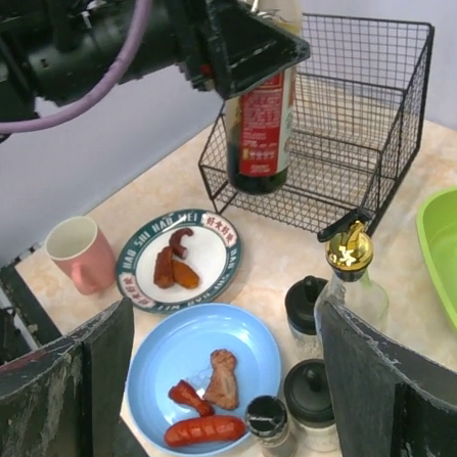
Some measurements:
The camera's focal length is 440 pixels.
<question>The gold pourer gets reached by a sideways scan starting at the image centre if the scan goes which way, right or left?</question>
<answer>Right.</answer>
<question>Would a sideways shift to the camera's right take the gripper away from or toward the gold pourer?</question>
<answer>Toward.</answer>
